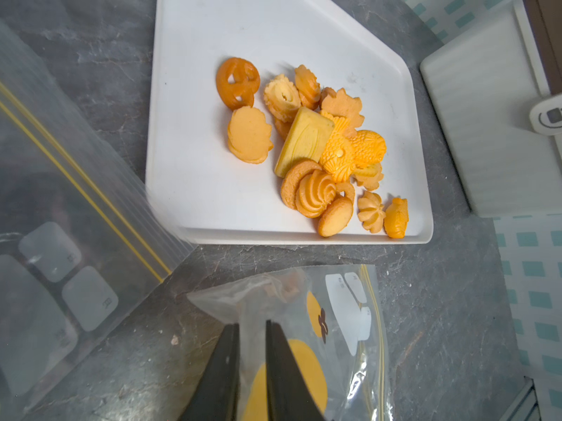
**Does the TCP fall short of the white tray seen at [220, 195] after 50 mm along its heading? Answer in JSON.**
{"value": true}

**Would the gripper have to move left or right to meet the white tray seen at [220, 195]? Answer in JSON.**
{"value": "left"}

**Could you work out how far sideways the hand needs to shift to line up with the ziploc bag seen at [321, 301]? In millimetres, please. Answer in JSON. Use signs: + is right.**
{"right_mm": 63}

